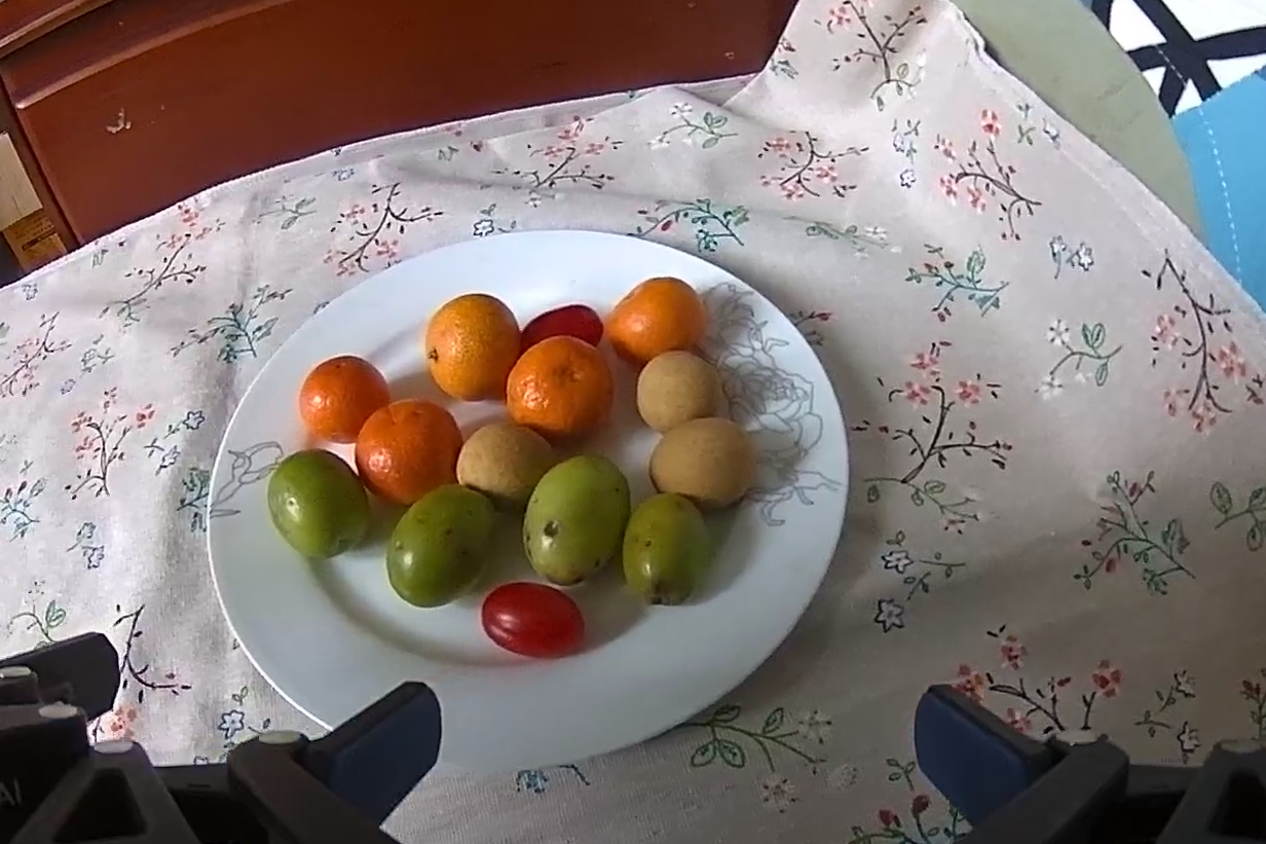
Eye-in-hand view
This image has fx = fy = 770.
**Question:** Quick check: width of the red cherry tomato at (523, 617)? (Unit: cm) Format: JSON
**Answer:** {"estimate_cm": 2.7}

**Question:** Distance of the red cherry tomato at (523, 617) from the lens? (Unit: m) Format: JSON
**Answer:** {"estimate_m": 0.194}

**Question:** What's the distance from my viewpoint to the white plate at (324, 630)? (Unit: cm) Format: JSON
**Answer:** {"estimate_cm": 19.9}

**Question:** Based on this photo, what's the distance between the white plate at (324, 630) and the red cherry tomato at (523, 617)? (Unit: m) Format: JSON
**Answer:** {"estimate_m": 0.061}

